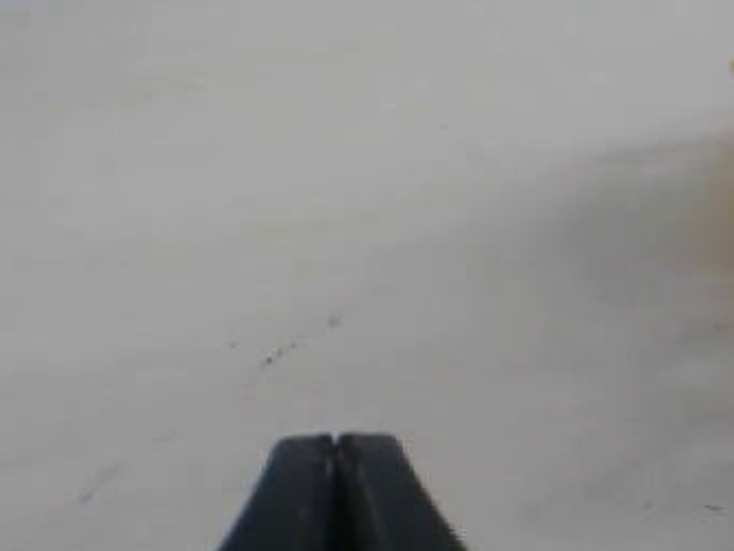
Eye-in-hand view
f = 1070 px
How far into the scene is pixel (353, 192), counting from the camera in inches?
17.3 in.
How far into the scene is pixel (46, 360), counting from the camera in inches?
15.1 in.
How far into the scene is pixel (57, 295), counting from the camera in inches?
16.2 in.
How far into the scene is pixel (528, 136), counting from the camera in inches?
17.9 in.
How far into the scene is pixel (319, 92), counting from the camera in inches?
20.1 in.
How far into the scene is pixel (179, 96), counting from the camera in inches?
20.8 in.
How far into the scene is pixel (1, 14), counting from the camera in inches?
25.0 in.
In three-dimensional space, how far apart are pixel (46, 360) and pixel (528, 136) in inches?
8.5 in.
